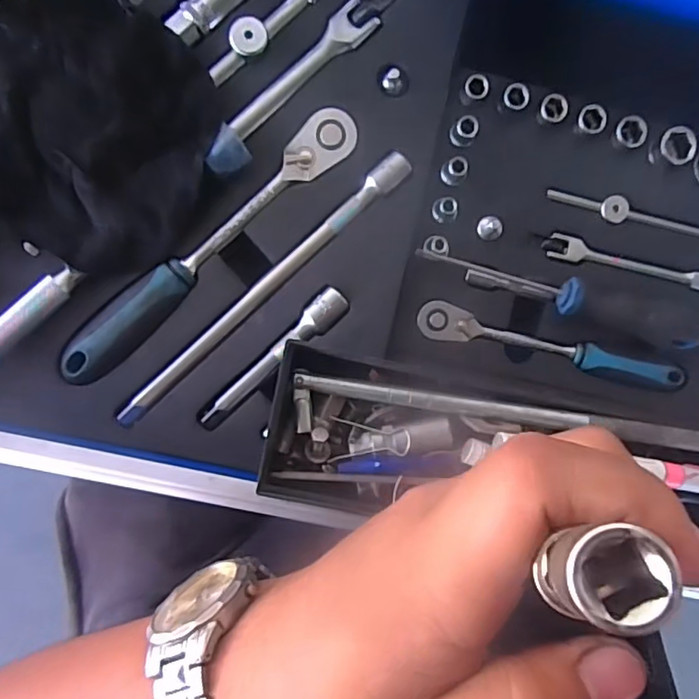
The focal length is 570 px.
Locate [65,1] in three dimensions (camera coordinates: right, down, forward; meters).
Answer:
(-0.166, -0.200, 0.346)

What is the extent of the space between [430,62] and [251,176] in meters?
0.138

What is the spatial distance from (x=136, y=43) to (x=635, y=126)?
0.319 metres

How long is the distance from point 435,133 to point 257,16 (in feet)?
0.430

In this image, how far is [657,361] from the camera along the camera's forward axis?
0.396 metres

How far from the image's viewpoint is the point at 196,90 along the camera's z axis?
364 millimetres

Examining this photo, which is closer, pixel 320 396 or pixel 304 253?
pixel 320 396

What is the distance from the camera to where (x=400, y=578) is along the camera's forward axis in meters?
0.127

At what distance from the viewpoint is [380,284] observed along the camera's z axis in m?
0.375

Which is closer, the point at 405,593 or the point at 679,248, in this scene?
the point at 405,593

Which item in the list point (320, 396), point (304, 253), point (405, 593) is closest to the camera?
point (405, 593)

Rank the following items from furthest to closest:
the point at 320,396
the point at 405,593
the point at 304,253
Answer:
the point at 304,253 > the point at 320,396 > the point at 405,593

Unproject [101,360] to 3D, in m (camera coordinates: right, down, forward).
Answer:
(-0.158, 0.009, 0.356)

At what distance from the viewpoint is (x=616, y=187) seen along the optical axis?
1.284 feet

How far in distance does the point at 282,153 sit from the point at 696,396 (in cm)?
32.6

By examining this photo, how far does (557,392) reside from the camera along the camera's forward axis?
392mm

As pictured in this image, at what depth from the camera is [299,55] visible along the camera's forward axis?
1.225 ft

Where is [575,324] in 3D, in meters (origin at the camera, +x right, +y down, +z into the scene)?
(0.152, -0.014, 0.388)

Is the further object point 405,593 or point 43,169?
point 43,169

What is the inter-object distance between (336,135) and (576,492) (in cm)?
31.3

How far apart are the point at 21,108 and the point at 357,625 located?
0.351 metres

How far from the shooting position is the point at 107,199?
13.90 inches

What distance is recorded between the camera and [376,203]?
37.7 centimetres
